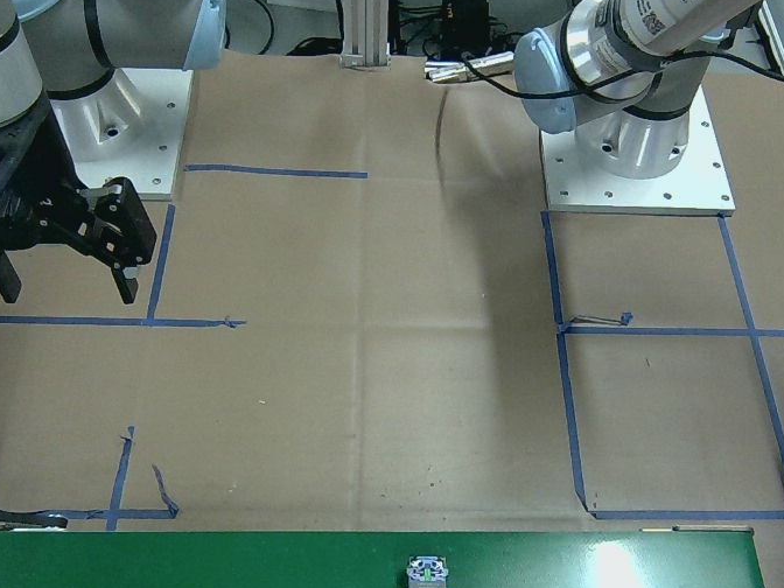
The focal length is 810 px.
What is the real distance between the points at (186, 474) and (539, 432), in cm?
38.9
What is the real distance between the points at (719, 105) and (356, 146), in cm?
54.3
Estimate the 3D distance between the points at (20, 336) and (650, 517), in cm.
74.2
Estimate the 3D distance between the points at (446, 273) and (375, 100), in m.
0.314
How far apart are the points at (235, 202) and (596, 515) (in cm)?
60.2
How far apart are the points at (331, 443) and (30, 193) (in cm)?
44.4
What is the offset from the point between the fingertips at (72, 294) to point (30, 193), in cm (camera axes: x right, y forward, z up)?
2.4, -11.9, 5.0
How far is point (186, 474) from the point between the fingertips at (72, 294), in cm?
28.4
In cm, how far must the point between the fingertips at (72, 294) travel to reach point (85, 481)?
29.0
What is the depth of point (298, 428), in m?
0.901
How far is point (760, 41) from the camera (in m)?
2.289
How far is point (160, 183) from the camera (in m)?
1.051
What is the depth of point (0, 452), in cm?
87.1
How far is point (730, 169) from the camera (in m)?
1.130
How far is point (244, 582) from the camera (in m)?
0.746
